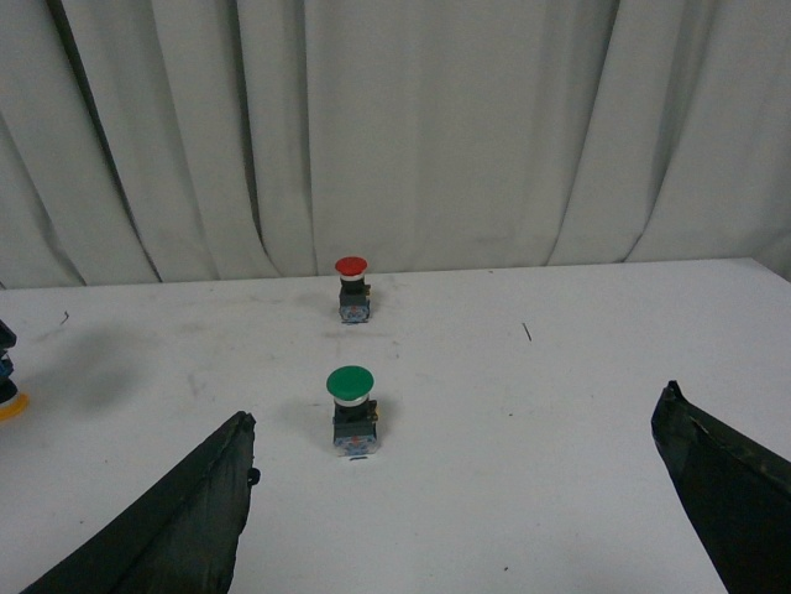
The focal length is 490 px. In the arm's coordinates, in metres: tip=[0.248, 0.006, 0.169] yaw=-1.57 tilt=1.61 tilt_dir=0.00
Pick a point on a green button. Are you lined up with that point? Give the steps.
Green button: pixel (351, 408)
Where the gripper would land if it went straight down: below the image
Gap right in the image ~ -0.050 m
Gap up in the image ~ 0.231 m
Image right, in the arm's axes = (cos(yaw), sin(yaw)) = (cos(-1.57), sin(-1.57)) = (0.001, -1.000)
Image up, in the arm's axes = (-sin(yaw), cos(yaw)) = (1.000, 0.001)
Move = gap right * image right + gap up * image up = -0.050 * (0.001, -1.000) + 0.231 * (1.000, 0.001) = (0.231, 0.050) m
New position = tip + move = (0.248, 0.006) + (0.231, 0.050) = (0.479, 0.056) m
Distance to move = sqrt(0.231**2 + 0.050**2) = 0.236 m
Lined up (within 0.02 m)? 0.236 >= 0.02, so no
